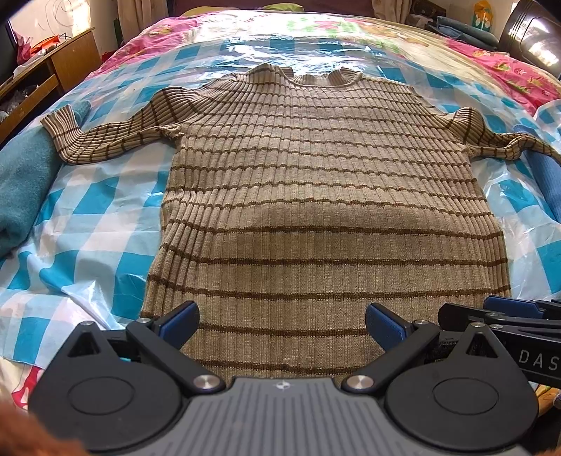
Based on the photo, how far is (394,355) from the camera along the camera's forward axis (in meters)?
0.07

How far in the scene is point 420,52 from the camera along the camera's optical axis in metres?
0.59

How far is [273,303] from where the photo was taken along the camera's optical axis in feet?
0.62

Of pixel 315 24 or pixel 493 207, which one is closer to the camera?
pixel 493 207

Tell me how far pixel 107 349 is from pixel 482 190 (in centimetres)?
38.4

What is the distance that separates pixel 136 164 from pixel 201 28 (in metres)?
0.73

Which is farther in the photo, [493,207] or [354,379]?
[493,207]

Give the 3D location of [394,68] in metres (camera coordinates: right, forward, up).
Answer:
(0.238, 0.426, 0.373)

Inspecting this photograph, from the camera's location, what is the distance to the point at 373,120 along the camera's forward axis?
31.4 centimetres

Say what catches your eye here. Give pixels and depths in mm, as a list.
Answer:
- blue-checked plastic sheet (94, 224): 226 mm
- beige striped ribbed sweater (315, 196): 228 mm

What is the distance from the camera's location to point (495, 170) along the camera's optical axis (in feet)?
0.89

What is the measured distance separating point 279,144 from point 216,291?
175 mm

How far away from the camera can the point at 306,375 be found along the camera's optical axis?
0.16 m

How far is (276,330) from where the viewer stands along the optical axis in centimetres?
18.0

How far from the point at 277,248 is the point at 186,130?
0.654 ft

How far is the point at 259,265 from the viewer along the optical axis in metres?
0.20

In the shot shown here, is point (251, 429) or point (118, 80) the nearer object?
point (251, 429)

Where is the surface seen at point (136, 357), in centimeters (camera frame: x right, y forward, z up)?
(-5.5, 8.0, -4.2)
